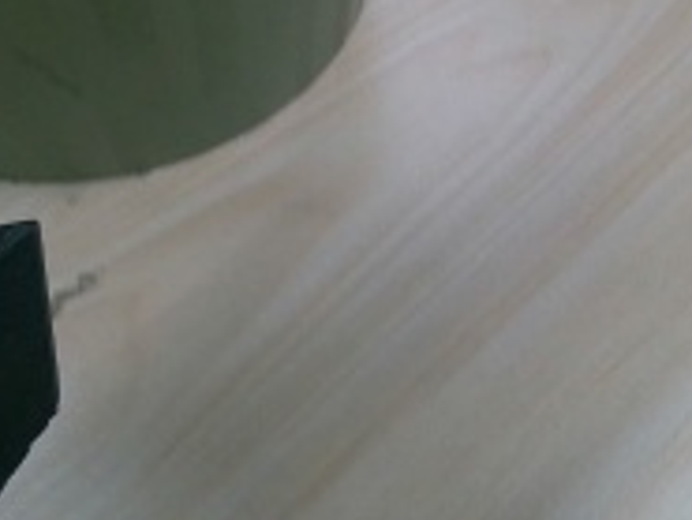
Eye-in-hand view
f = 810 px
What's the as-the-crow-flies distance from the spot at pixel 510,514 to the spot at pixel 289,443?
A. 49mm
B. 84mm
A. 49mm
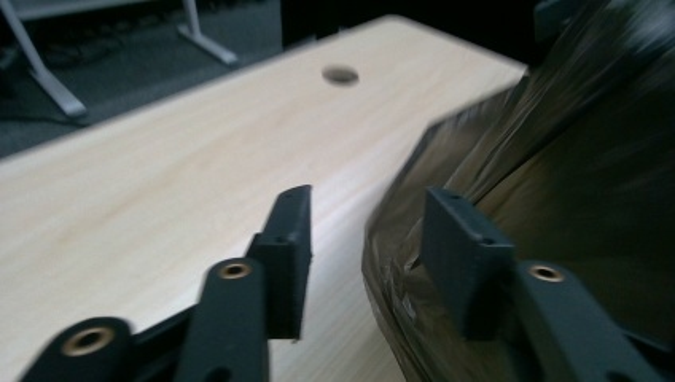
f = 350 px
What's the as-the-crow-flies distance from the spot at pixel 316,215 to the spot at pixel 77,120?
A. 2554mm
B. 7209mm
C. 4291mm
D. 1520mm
D. 1520mm
